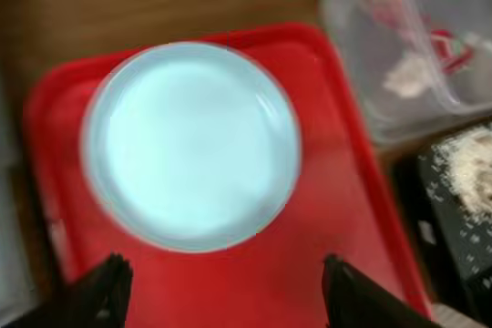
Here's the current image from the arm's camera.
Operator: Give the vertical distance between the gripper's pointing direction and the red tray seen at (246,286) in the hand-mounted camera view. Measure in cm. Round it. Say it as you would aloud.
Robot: Down fourteen centimetres
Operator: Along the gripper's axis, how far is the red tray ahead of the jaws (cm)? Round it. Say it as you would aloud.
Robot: Twelve centimetres
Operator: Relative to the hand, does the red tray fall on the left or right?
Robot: Right
